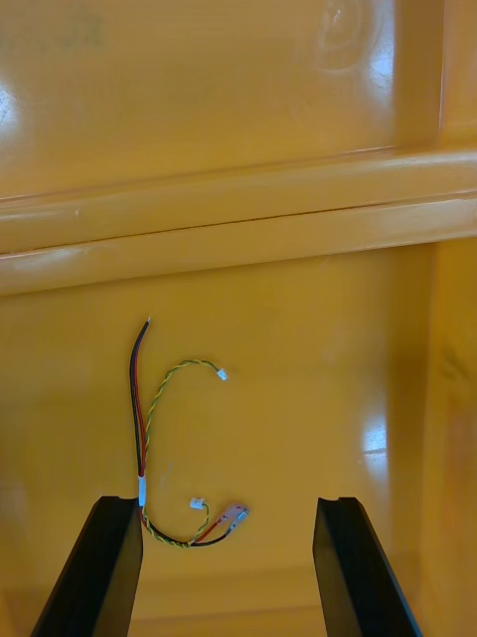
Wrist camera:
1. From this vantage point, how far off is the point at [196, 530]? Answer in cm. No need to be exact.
26 centimetres.
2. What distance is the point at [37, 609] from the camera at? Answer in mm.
289 millimetres.
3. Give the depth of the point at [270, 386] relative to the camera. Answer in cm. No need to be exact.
23 centimetres.
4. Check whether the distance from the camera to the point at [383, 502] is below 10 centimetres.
No.
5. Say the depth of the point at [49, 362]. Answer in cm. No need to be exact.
22 centimetres.
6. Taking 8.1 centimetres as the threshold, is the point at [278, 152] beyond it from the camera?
Yes.
